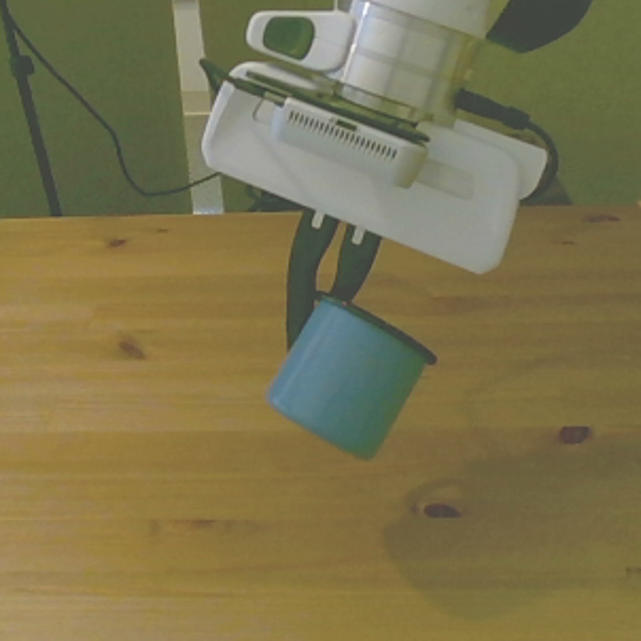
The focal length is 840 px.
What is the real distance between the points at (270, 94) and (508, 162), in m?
0.15
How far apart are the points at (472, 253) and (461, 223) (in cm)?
1.8
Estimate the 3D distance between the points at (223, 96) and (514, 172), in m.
0.18
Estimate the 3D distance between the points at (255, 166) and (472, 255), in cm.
14.4
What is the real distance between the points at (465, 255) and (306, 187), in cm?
10.5
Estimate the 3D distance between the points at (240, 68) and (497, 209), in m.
0.17
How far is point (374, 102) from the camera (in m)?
0.48
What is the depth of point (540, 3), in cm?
53.4
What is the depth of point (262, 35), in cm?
48.9
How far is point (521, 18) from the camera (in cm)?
54.3
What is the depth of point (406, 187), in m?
0.49
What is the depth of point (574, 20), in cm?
55.3
